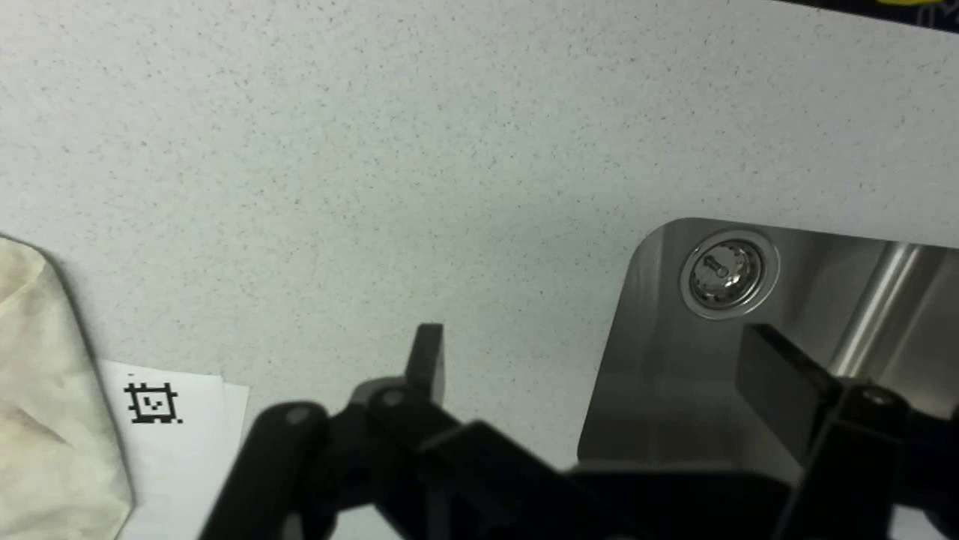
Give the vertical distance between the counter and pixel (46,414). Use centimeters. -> 1.6
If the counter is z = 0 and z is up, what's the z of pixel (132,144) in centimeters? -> 0.0
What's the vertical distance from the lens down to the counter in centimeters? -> 38.3
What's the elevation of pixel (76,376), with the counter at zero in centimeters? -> 1.7
